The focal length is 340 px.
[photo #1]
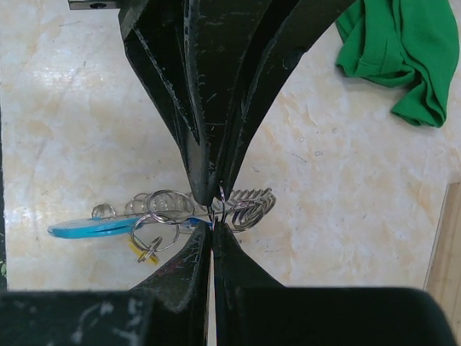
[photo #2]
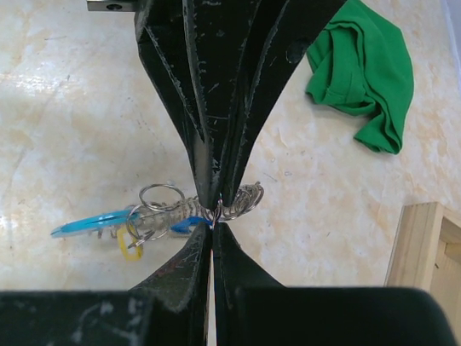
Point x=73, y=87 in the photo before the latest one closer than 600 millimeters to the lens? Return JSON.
{"estimate": true}

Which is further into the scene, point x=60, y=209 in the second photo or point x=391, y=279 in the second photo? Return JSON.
{"estimate": "point x=391, y=279 in the second photo"}

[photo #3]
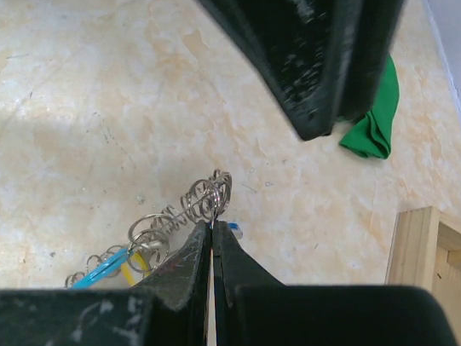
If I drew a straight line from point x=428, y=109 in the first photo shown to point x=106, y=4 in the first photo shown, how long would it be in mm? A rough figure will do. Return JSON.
{"estimate_mm": 423}

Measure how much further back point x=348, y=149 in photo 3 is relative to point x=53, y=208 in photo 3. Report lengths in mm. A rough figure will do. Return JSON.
{"estimate_mm": 157}

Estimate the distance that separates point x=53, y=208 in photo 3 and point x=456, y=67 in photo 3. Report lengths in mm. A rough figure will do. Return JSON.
{"estimate_mm": 660}

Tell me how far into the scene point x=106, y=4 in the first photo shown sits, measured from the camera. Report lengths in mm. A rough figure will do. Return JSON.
{"estimate_mm": 123}

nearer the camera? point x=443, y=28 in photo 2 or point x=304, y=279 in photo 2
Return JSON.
{"estimate": "point x=304, y=279 in photo 2"}

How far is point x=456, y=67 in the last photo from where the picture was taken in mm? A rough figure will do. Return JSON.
{"estimate_mm": 589}

